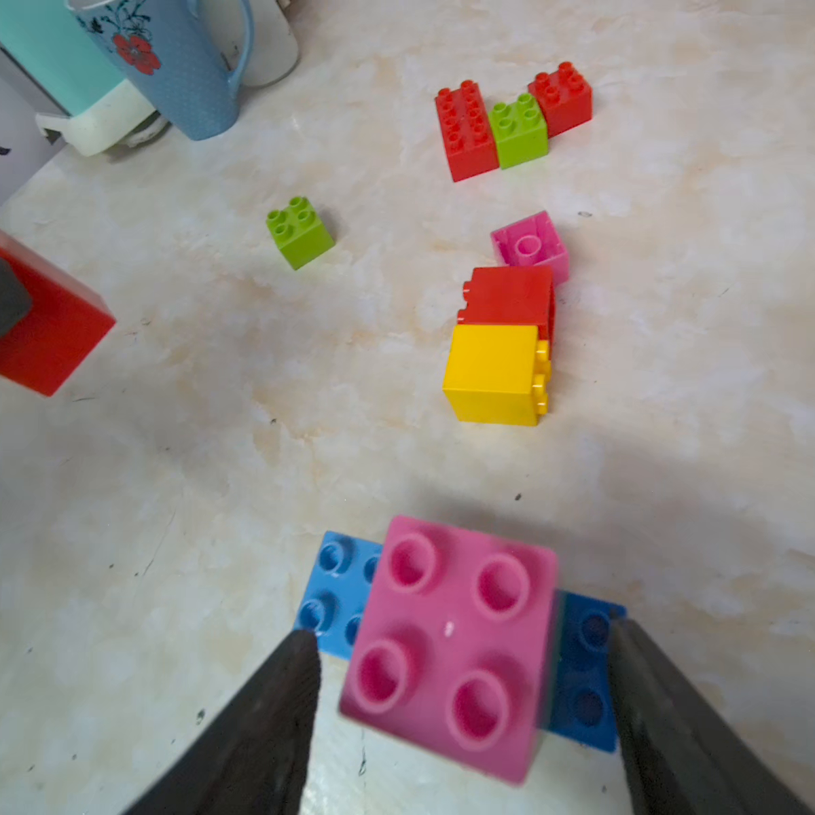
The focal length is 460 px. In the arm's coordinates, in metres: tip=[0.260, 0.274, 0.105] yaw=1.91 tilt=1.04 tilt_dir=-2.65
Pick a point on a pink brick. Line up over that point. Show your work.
Pink brick: at (450, 649)
Spot straight below the gripper: (466, 652)
Error right in the picture: about 0.002 m
Error up in the picture: about -0.001 m
Picture right, in the arm's axes = (cos(yaw), sin(yaw)) = (cos(1.91), sin(1.91)) = (-0.333, 0.943)
Picture up, in the arm's axes = (-sin(yaw), cos(yaw)) = (-0.943, -0.333)
Move = error right * picture right + error up * picture up = 0.002 * (-0.333, 0.943) + (-0.001) * (-0.943, -0.333) = (0.000, 0.002) m
New position = tip + move = (0.260, 0.274) + (0.000, 0.002) = (0.260, 0.276) m
Length of the move = sqrt(0.000^2 + 0.002^2) = 0.002 m
Lined up to begin with (within 0.02 m)? 0.002 < 0.02, so yes
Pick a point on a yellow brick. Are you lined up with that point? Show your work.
Yellow brick: at (496, 375)
Spot straight below the gripper: (466, 652)
Error right in the picture: about -0.001 m
Error up in the picture: about 0.102 m
Picture right, in the arm's axes = (cos(yaw), sin(yaw)) = (cos(1.91), sin(1.91)) = (-0.333, 0.943)
Picture up, in the arm's axes = (-sin(yaw), cos(yaw)) = (-0.943, -0.333)
Move = error right * picture right + error up * picture up = -0.001 * (-0.333, 0.943) + 0.102 * (-0.943, -0.333) = (-0.096, -0.035) m
New position = tip + move = (0.260, 0.274) + (-0.096, -0.035) = (0.164, 0.239) m
Length of the move = sqrt((-0.096)^2 + (-0.035)^2) = 0.102 m
Lined up (within 0.02 m)? 0.102 >= 0.02, so no
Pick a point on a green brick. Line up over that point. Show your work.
Green brick: at (301, 236)
Spot straight below the gripper: (466, 652)
Error right in the picture: about -0.122 m
Error up in the picture: about 0.221 m
Picture right, in the arm's axes = (cos(yaw), sin(yaw)) = (cos(1.91), sin(1.91)) = (-0.333, 0.943)
Picture up, in the arm's axes = (-sin(yaw), cos(yaw)) = (-0.943, -0.333)
Move = error right * picture right + error up * picture up = -0.122 * (-0.333, 0.943) + 0.221 * (-0.943, -0.333) = (-0.168, -0.189) m
New position = tip + move = (0.260, 0.274) + (-0.168, -0.189) = (0.092, 0.085) m
Length of the move = sqrt((-0.168)^2 + (-0.189)^2) = 0.253 m
Lined up to begin with (within 0.02 m)? 0.253 >= 0.02, so no
